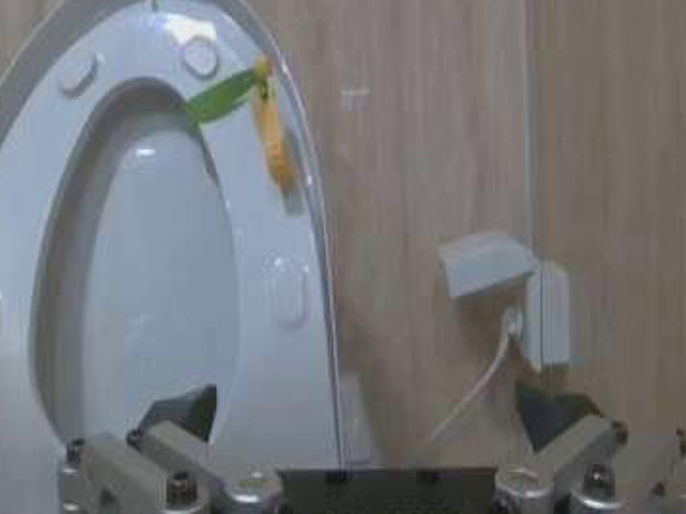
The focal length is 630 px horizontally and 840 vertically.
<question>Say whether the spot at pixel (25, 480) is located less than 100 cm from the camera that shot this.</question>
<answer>yes</answer>
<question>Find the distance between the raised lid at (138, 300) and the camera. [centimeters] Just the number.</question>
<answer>65.4</answer>
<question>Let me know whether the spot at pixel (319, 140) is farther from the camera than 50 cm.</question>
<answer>yes</answer>
